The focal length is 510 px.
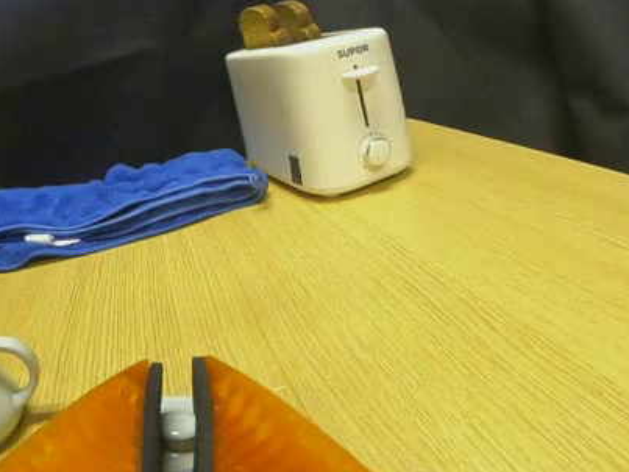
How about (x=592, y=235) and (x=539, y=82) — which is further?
(x=539, y=82)

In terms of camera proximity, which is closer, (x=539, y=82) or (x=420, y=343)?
(x=420, y=343)

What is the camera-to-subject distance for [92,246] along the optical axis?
0.459 metres

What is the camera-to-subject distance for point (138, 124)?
2.058 feet

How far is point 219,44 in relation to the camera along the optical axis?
2.060ft

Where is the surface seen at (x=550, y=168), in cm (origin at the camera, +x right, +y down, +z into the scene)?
(24.6, -6.4, 46.9)

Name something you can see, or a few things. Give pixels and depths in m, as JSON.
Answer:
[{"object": "desk", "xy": [419, 308], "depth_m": 0.290}]

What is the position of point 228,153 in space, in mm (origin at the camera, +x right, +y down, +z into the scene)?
(-111, -121, 633)

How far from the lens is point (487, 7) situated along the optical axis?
0.648 meters

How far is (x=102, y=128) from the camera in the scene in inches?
24.01

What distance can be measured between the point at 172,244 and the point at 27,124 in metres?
0.321

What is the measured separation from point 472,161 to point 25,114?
0.565 metres

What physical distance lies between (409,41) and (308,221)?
0.446 meters

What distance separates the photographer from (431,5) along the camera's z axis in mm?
682

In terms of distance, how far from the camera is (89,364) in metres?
0.270

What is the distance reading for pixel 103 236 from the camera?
0.474 metres

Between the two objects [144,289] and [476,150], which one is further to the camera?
[476,150]

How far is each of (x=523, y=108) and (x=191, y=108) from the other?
0.500 m
